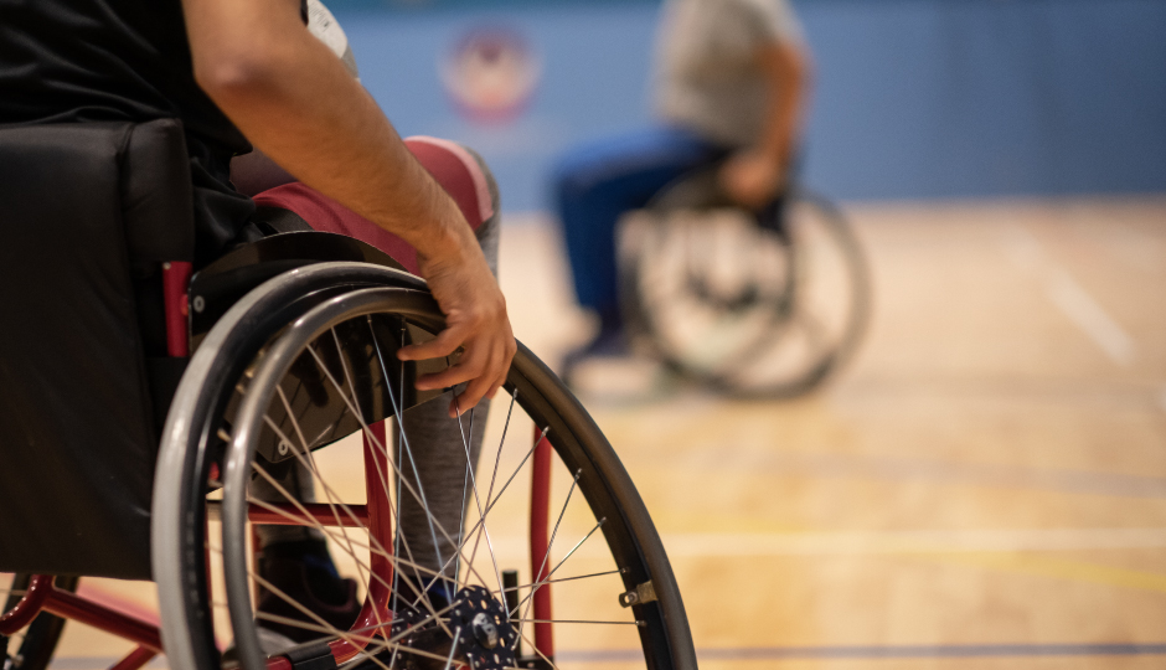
* **lens-to-black rubber tire near (x=773, y=307) distance:** 4.0 m
* **the wheelchair near (x=742, y=287) real width:** 0.7 m
* **point-to-point distance the black rubber tire near (x=773, y=307)–the wheelchair near (x=742, y=287):** 0.1 m
